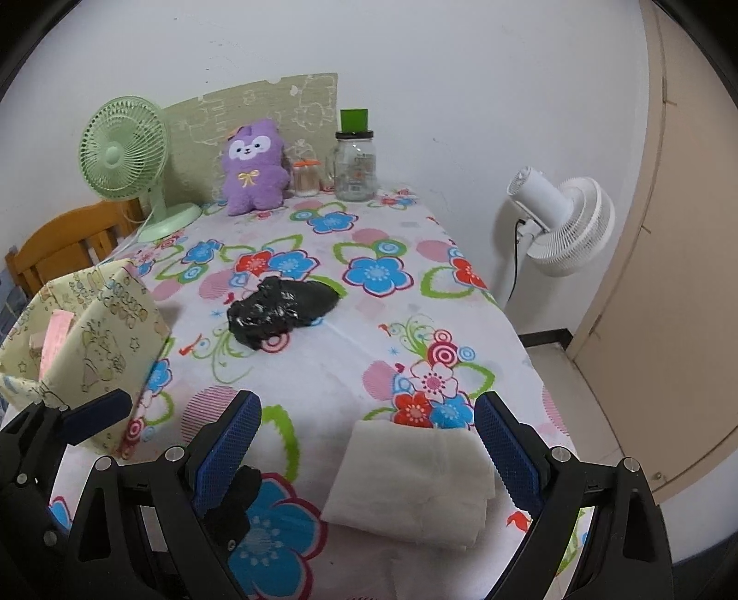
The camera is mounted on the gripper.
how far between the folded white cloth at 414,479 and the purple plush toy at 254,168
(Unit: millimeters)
561

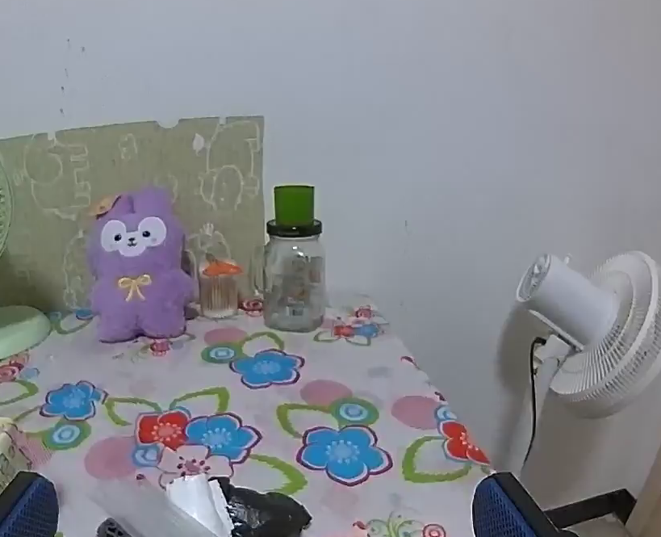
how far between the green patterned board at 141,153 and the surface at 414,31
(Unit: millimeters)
463

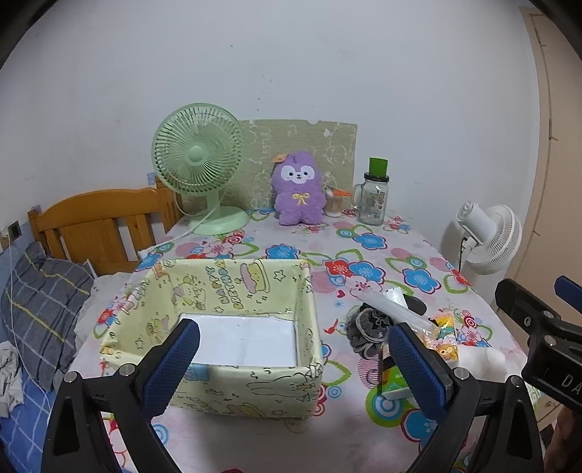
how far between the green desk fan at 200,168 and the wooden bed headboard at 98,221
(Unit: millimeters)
585

